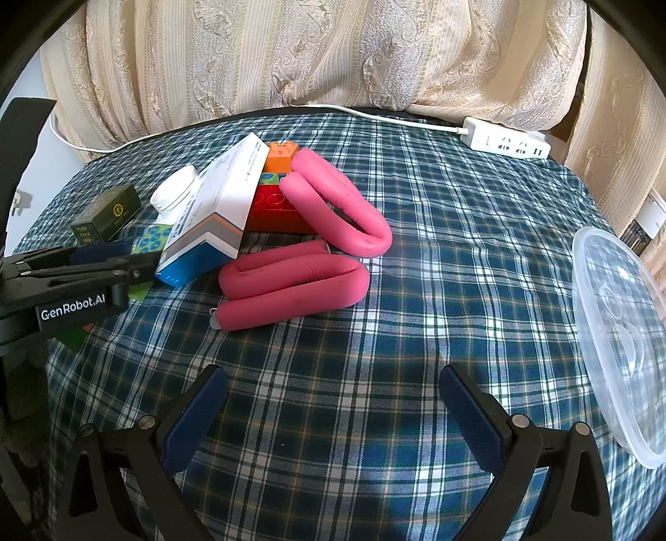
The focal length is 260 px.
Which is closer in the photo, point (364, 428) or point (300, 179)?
point (364, 428)

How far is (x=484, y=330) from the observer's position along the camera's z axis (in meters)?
0.126

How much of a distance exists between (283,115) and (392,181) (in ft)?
0.921

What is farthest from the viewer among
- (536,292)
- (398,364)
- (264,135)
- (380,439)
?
(264,135)

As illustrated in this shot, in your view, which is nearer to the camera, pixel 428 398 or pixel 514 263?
pixel 428 398

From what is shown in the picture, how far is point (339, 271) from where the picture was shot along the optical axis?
0.422ft

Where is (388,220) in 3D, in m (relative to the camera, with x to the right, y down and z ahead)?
(0.039, -0.052, 0.178)

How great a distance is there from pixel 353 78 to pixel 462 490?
48.1cm

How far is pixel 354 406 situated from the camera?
106mm

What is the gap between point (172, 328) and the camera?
5.01 inches

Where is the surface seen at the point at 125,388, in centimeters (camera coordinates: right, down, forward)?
(-12.0, 5.5, 10.3)

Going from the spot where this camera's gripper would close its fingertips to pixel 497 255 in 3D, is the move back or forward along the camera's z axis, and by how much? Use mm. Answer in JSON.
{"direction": "forward", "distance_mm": 28}

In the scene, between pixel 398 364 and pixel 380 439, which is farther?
pixel 398 364

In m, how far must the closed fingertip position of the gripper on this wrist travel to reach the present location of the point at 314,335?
0.019

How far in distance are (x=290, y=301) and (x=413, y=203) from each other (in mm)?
137

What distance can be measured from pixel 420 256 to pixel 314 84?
1.220 feet

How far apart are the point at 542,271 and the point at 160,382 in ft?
0.870

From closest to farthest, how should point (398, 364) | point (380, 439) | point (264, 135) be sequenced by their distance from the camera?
point (380, 439)
point (398, 364)
point (264, 135)

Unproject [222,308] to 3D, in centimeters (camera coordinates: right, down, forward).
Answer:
(-5.6, 0.8, 12.0)

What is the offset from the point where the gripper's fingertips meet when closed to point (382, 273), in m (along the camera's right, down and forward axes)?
(0.027, -0.048, 0.020)

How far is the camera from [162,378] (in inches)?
4.31

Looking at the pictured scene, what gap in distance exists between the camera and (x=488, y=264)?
15.3 centimetres

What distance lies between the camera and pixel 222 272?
12.4 cm

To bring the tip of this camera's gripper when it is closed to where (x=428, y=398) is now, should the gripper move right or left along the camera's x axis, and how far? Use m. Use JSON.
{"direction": "right", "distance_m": 0.043}

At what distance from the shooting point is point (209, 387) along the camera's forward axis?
0.086 meters

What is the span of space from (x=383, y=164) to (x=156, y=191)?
22.0 centimetres

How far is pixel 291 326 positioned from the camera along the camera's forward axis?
0.129 m
